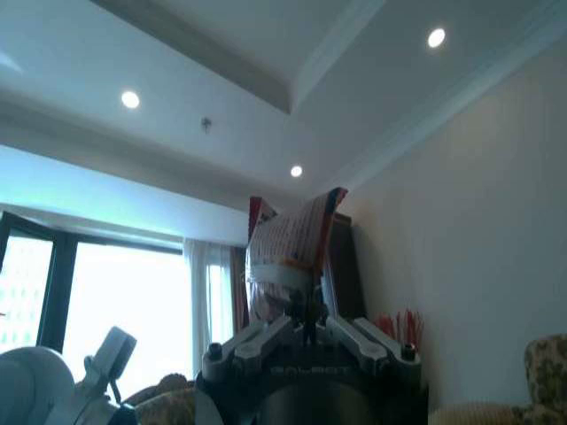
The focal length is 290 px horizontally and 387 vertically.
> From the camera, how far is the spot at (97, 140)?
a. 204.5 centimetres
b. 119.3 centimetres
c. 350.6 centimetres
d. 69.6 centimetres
a.
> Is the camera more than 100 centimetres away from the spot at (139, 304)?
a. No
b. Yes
b.
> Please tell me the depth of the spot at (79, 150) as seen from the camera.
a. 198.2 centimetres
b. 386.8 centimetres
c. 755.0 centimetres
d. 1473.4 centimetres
a.
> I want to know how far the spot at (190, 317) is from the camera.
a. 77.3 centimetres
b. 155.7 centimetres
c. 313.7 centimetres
c.
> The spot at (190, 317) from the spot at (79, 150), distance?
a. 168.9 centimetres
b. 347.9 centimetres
a.
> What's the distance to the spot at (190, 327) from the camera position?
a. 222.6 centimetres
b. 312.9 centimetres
b.
